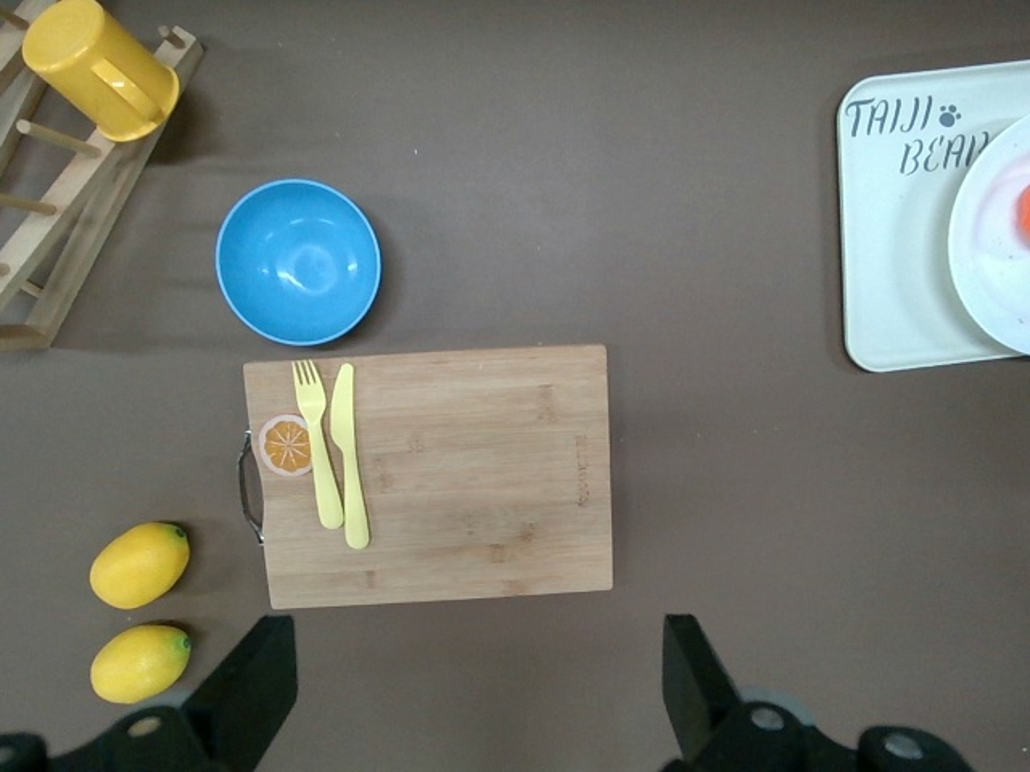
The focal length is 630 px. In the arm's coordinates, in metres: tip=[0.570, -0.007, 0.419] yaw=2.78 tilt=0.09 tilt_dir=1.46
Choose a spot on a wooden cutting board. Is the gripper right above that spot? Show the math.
Wooden cutting board: at (485, 443)
Going straight down, the gripper lands at: (499, 384)
Gap right in the picture ≈ -0.014 m
Gap up in the picture ≈ -0.053 m
Picture right, in the arm's axes = (cos(yaw), sin(yaw)) = (cos(2.78), sin(2.78)) = (-0.935, 0.354)
Picture up, in the arm's axes = (-sin(yaw), cos(yaw)) = (-0.354, -0.935)
Move = gap right * picture right + gap up * picture up = -0.014 * (-0.935, 0.354) + (-0.053) * (-0.354, -0.935) = (0.032, 0.045) m
Goal = tip + move = (0.570, -0.007) + (0.032, 0.045) = (0.602, 0.038) m
Length of the move = sqrt(0.032^2 + 0.045^2) = 0.055 m
Lined up (within 0.02 m)? 0.055 >= 0.02, so no
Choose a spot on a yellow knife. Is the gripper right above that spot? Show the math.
Yellow knife: at (341, 418)
Going straight down, the gripper lands at: (499, 384)
Gap right in the picture ≈ -0.144 m
Gap up in the picture ≈ -0.028 m
Picture right, in the arm's axes = (cos(yaw), sin(yaw)) = (cos(2.78), sin(2.78)) = (-0.935, 0.354)
Picture up, in the arm's axes = (-sin(yaw), cos(yaw)) = (-0.354, -0.935)
Move = gap right * picture right + gap up * picture up = -0.144 * (-0.935, 0.354) + (-0.028) * (-0.354, -0.935) = (0.145, -0.025) m
Goal = tip + move = (0.570, -0.007) + (0.145, -0.025) = (0.715, -0.032) m
Length of the move = sqrt(0.145^2 + (-0.025)^2) = 0.147 m
Lined up (within 0.02 m)? 0.147 >= 0.02, so no
